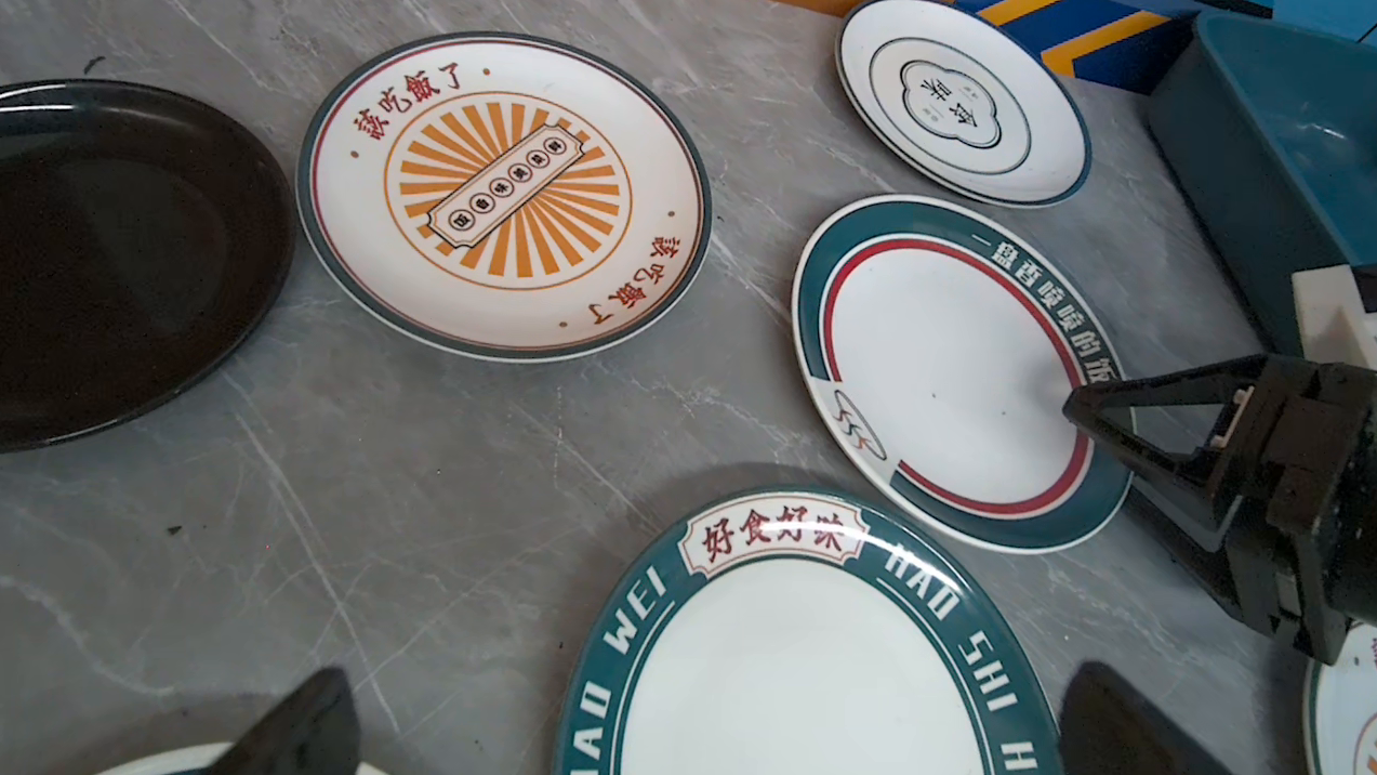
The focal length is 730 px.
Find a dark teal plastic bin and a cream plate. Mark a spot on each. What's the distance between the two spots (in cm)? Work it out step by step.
Dark teal plastic bin: at (1335, 162), depth ≈ 58.1 cm
Cream plate: at (505, 194), depth ≈ 33.7 cm
Difference in the image plane ≈ 59.6 cm
Depth difference = 58.1 − 33.7 = 24.4 cm
Distance = √(difference in the image plane² + depth difference²) = √(59.6² + 24.4²) = 64.4 cm
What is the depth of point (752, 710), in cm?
25.2
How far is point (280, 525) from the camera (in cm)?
24.6
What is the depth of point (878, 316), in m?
0.370
